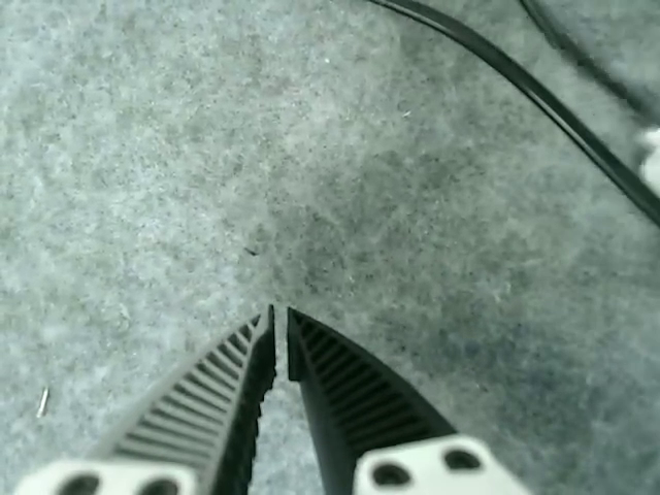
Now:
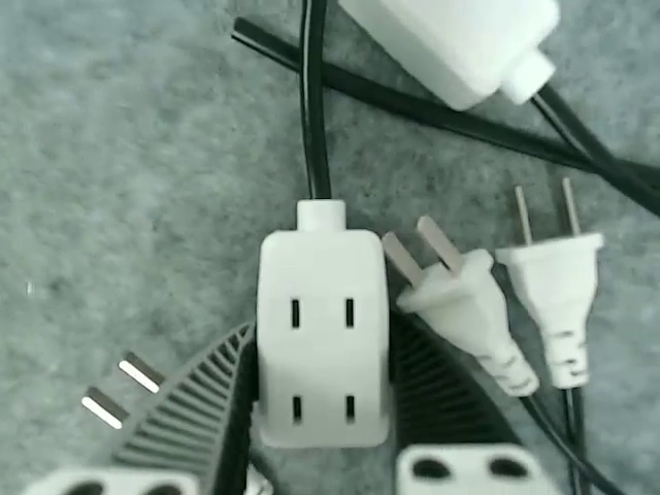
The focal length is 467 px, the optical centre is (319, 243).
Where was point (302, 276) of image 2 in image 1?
out of view
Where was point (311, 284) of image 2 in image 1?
out of view
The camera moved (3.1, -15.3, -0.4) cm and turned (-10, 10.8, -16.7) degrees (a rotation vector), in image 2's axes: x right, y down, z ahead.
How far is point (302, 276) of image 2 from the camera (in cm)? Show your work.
Match in image 1: out of view, so can't triangulate
Depth ≈ 8.4 cm
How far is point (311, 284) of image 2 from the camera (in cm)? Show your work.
Match in image 1: out of view, so can't triangulate
Depth ≈ 8.4 cm
